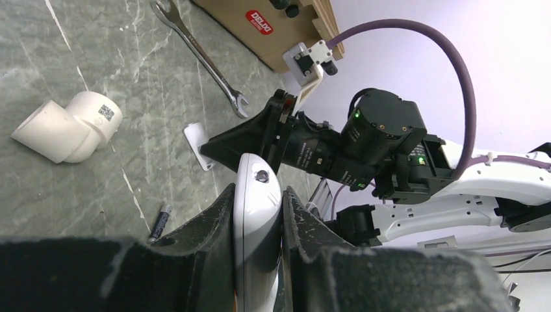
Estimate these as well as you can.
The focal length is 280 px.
The surface at (x=15, y=78) is at a depth of 20.0 centimeters.
The distance between the lens and the surface at (x=291, y=100) is 30.8 centimeters.
The actual distance between the surface at (x=19, y=222) and the surface at (x=15, y=78) is close to 10.3 centimeters.
Between the surface at (x=364, y=20) and the surface at (x=151, y=156), the lens is nearest to the surface at (x=151, y=156).
distance from the surface at (x=147, y=140) to the surface at (x=364, y=20) is roughly 65.2 centimeters
